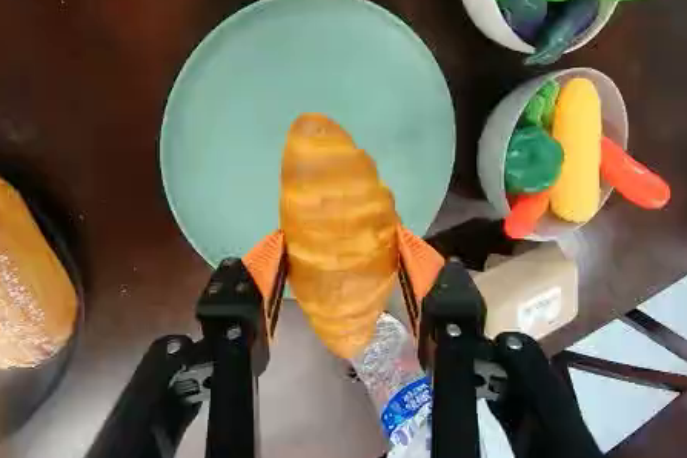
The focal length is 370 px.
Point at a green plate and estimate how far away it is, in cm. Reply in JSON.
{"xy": [302, 51], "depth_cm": 28.7}
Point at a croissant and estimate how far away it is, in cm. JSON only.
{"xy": [338, 220], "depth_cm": 17.1}
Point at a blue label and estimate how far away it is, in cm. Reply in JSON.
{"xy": [414, 395], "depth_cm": 28.2}
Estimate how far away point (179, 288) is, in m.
0.30
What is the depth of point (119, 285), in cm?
28.4
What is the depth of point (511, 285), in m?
0.37
